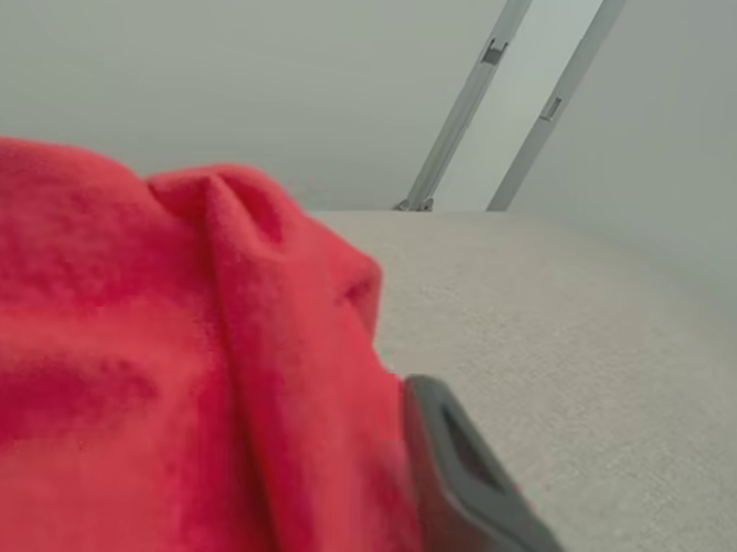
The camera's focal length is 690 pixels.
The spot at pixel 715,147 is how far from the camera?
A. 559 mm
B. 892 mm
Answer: B.
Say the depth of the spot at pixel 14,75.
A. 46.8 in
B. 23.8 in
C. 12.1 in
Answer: B.
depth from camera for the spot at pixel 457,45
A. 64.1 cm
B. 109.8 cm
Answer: B.
